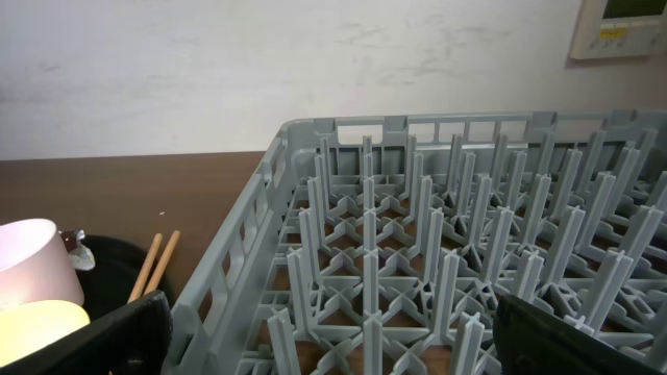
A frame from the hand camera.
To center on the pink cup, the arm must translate left.
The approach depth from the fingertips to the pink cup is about 14.1 cm.
